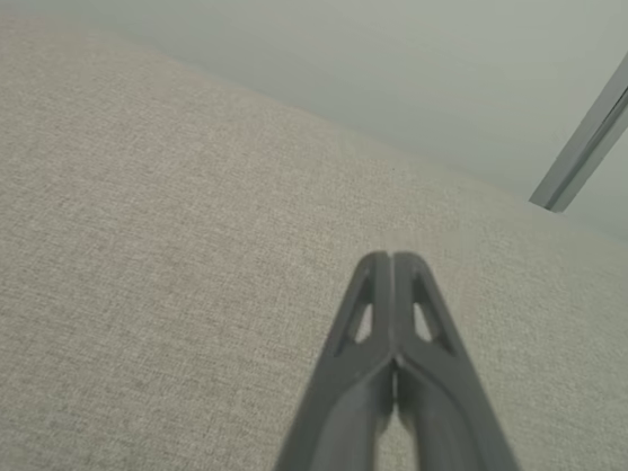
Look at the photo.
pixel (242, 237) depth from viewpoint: 28.9 cm.
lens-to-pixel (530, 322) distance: 30.5 cm.
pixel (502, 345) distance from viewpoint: 28.2 cm.
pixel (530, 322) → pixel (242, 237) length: 16.8 cm.
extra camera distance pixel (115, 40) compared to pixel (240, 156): 10.5 cm.
